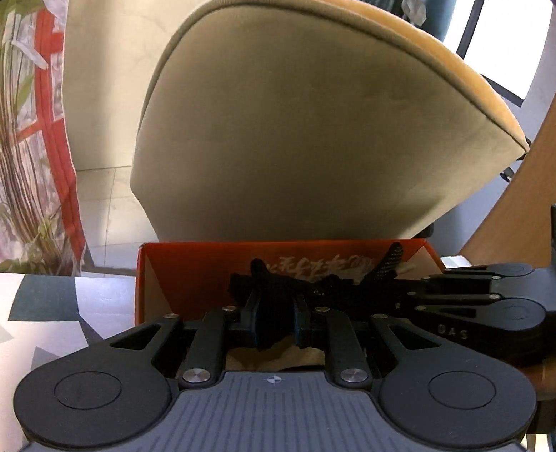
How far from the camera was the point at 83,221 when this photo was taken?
1.004 m

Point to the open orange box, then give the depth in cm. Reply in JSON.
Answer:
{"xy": [194, 268], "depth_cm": 20.0}

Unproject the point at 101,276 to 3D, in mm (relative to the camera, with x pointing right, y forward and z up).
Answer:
(-227, 285, -63)

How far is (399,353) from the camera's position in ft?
0.212

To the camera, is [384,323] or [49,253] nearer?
[384,323]

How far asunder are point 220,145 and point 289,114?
0.202 feet

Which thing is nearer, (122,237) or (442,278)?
(442,278)

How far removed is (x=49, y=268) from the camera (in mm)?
400

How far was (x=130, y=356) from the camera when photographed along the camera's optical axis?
2.39 inches

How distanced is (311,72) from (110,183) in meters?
1.408

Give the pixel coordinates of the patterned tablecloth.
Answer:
(40, 313)

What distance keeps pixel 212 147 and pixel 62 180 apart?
1.626 ft

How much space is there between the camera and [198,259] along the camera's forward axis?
196mm

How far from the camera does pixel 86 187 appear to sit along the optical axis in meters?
1.147

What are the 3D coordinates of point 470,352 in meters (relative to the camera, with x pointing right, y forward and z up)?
(0.057, 0.057, -0.037)

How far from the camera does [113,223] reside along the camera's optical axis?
1.052 m

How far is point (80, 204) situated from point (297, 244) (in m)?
1.321

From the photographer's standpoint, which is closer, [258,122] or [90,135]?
[258,122]

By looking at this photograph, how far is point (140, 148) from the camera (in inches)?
9.12
